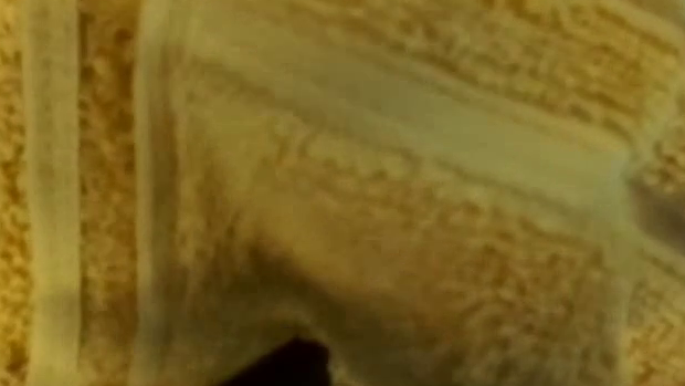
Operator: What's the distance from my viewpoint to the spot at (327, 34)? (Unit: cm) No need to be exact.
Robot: 13 centimeters
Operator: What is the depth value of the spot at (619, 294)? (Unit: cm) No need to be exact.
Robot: 13 centimeters
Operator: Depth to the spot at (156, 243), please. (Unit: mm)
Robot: 135 millimeters
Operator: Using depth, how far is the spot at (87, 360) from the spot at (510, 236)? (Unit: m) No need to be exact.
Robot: 0.07 meters
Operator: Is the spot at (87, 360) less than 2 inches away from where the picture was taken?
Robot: no
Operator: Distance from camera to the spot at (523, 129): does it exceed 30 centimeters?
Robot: no
